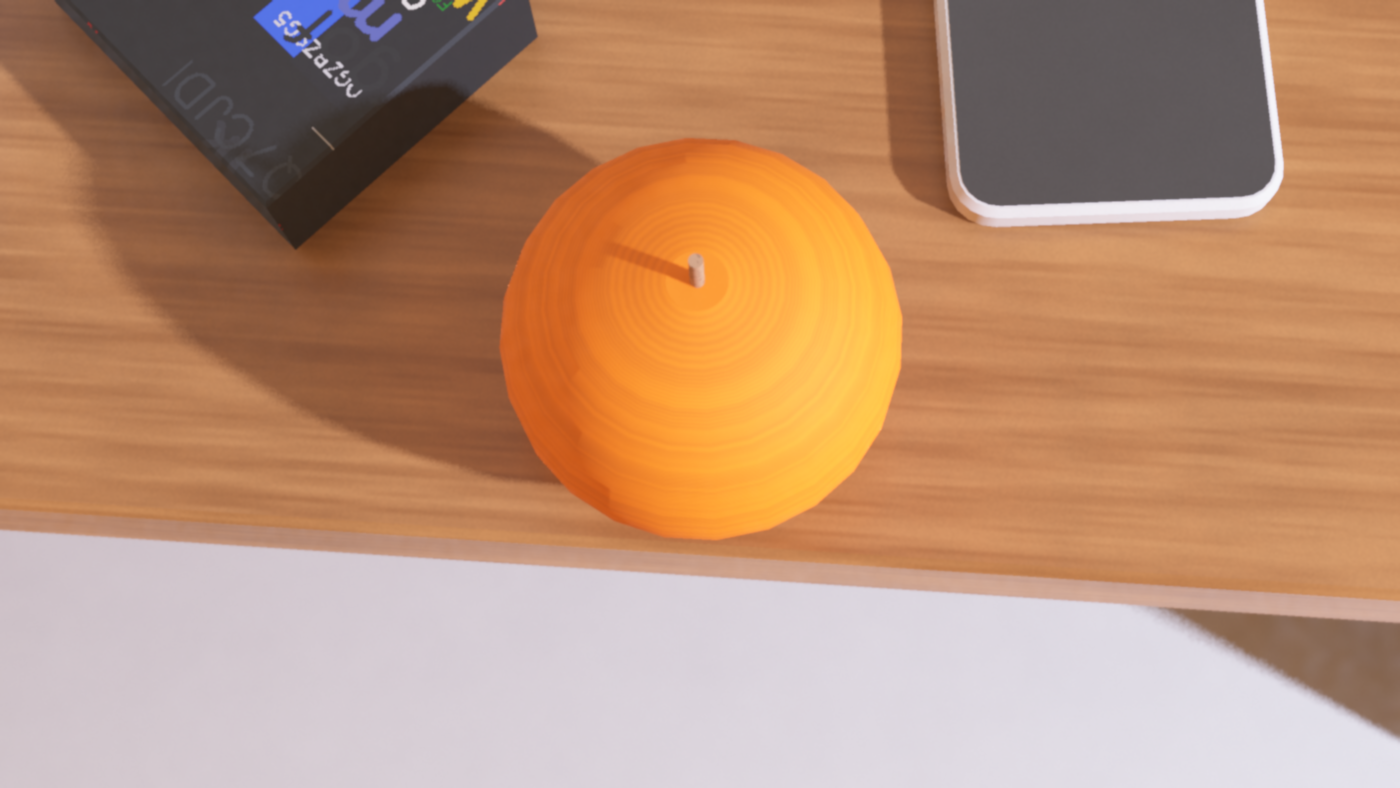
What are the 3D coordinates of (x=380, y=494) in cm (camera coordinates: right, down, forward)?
(-6.4, 2.0, 36.7)

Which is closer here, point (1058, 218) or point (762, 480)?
point (762, 480)

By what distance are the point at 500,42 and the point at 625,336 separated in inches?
4.01

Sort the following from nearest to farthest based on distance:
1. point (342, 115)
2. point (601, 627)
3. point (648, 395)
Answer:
point (648, 395)
point (342, 115)
point (601, 627)

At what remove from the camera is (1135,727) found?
1042 mm

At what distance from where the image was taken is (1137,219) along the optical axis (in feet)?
1.23

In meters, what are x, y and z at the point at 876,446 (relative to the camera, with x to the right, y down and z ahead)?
(0.035, 0.011, 0.368)

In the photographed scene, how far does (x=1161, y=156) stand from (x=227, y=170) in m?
0.19

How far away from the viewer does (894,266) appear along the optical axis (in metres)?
0.38

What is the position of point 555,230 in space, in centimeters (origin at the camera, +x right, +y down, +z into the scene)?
(-2.5, -2.9, 32.0)

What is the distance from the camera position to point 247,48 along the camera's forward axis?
1.197 feet

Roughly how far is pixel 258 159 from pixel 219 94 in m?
0.02

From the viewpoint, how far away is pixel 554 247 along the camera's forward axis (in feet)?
1.04

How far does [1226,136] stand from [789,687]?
0.71 meters

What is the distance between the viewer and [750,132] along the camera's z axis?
38.6 cm

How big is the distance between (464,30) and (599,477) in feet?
0.34

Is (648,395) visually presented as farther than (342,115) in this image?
No

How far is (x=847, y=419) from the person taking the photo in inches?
12.46

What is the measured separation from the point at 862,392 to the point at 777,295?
25mm

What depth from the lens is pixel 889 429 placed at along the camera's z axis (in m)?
0.37

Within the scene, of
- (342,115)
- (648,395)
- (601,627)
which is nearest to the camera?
(648,395)

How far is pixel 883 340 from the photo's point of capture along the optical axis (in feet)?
1.05

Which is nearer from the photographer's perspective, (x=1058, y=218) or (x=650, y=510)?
(x=650, y=510)
